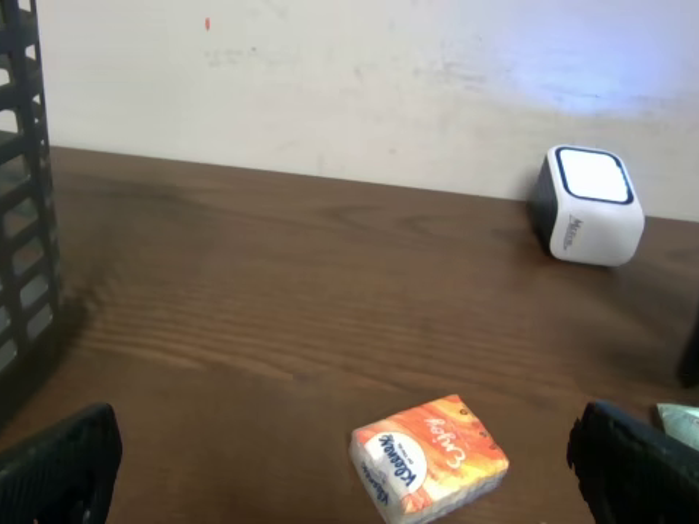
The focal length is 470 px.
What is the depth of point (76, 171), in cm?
54.8
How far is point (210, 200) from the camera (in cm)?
52.1
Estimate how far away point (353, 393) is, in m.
0.312
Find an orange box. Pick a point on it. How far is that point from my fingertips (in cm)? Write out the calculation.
Where the fingertips would meet: pixel (337, 430), depth ≈ 9.5 cm
Orange box: pixel (430, 456), depth ≈ 24.1 cm
Forward = object depth - fingertip depth = 24.1 - 9.5 = 14.6 cm
Right of the fingertips ≈ 4.6 cm
Down from the fingertips ≈ 6.5 cm
Total distance = sqrt(forward^2 + right^2 + down^2) = sqrt(14.6^2 + 4.6^2 + 6.5^2) = 16.6 cm
